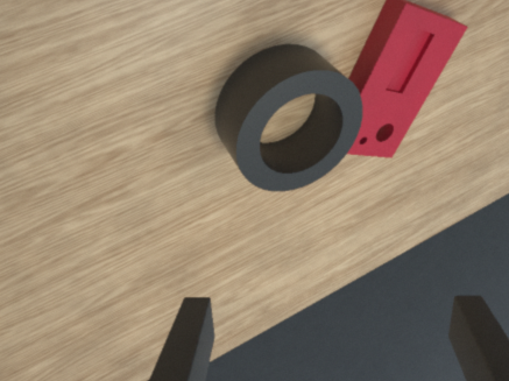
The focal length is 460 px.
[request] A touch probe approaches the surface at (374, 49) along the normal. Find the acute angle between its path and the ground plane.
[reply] roughly 1°
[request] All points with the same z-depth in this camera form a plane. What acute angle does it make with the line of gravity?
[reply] roughly 43°
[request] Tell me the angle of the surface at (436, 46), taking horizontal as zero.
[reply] roughly 2°
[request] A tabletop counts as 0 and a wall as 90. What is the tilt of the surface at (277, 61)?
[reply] roughly 90°
